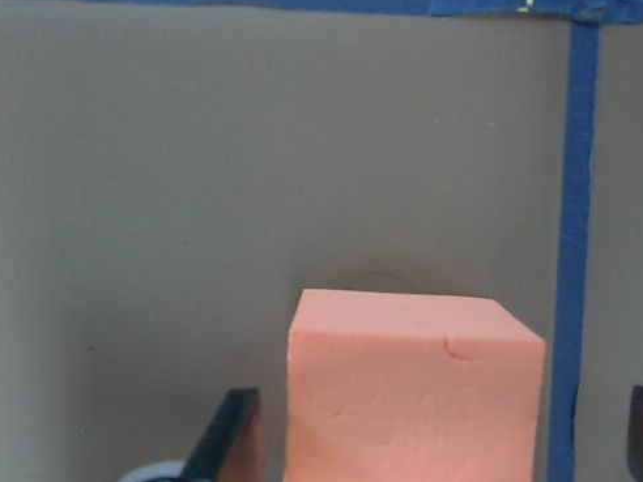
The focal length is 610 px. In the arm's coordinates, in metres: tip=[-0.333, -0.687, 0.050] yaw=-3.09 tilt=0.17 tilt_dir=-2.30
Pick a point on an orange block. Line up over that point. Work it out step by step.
Orange block: pixel (413, 389)
Spot straight below the gripper: (444, 405)
Error right in the image: about -0.010 m
Error up in the image: about 0.011 m
Image right, in the arm's axes = (cos(yaw), sin(yaw)) = (cos(-3.09), sin(-3.09)) = (-0.999, -0.052)
Image up, in the arm's axes = (-sin(yaw), cos(yaw)) = (0.052, -0.999)
Move = error right * image right + error up * image up = -0.010 * (-0.999, -0.052) + 0.011 * (0.052, -0.999) = (0.011, -0.010) m
New position = tip + move = (-0.333, -0.687) + (0.011, -0.010) = (-0.322, -0.697) m
Distance to move = sqrt(0.011^2 + (-0.010)^2) = 0.015 m
Lined up before moving (within 0.02 m)? 0.015 < 0.02, so yes
